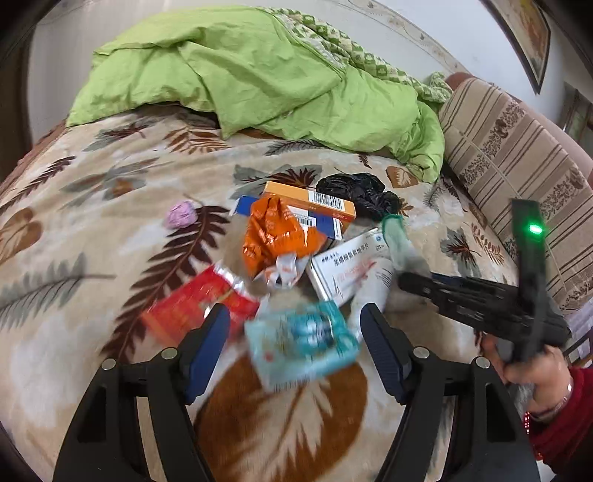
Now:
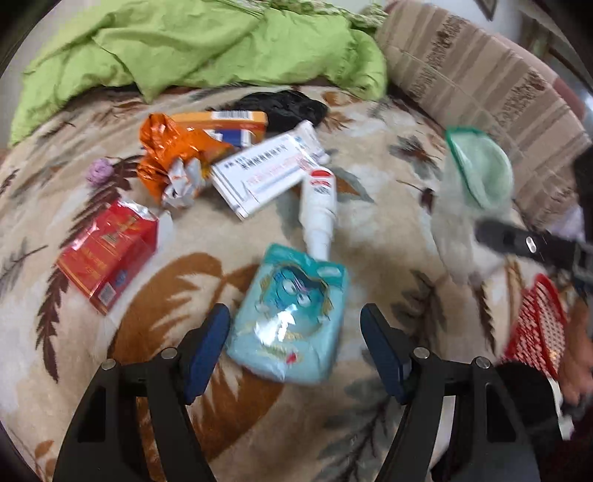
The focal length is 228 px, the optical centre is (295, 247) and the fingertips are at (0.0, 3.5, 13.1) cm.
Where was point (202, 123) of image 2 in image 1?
[298, 201]
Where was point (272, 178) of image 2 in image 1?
[355, 276]
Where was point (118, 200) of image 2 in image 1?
[213, 265]
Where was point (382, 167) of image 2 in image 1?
[435, 268]
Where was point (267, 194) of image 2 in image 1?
[349, 291]
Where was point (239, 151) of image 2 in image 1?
[333, 245]
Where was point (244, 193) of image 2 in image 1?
[334, 289]
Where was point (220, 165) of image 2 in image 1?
[318, 259]
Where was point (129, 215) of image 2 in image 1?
[225, 287]
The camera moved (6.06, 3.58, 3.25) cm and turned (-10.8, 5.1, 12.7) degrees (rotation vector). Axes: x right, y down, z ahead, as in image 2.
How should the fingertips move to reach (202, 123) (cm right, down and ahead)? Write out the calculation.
Same point in image 1: (298, 201)
Lens distortion: too large to triangulate
Depth ≈ 18.8 cm
Right of the camera ≈ -9.3 cm
Down from the camera ≈ -12.3 cm
From the fingertips = (right, down, depth) − fingertips = (-9.3, -12.3, 18.8) − (0.0, 3.5, 13.1) = (-9.3, -15.8, 5.7) cm
Is that point where the fingertips would close? no
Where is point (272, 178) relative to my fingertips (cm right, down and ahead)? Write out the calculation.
Same point in image 1: (355, 276)
Lens distortion: small
Corrected for the turn = (355, 276) rotated by (10.8, -5.1, -12.7) degrees = (334, 222)
Parallax in x = 334 − 272 = 62 px
Pixels from centre = 334 − 295 = 39 px
Depth = (focal length × move right − pixels from centre × move ahead) ÷ parallax = (228 × 6.06 − 39 × 3.25) ÷ 62 = (1381.68 − 126.75) ÷ 62 = 1254.93 ÷ 62 = 20.2 cm
Right of the camera ≈ -2.1 cm
Down from the camera ≈ -6.3 cm
From the fingertips = (right, down, depth) − fingertips = (-2.1, -6.3, 20.2) − (0.0, 3.5, 13.1) = (-2.1, -9.8, 7.1) cm
Is that point where the fingertips would close? no
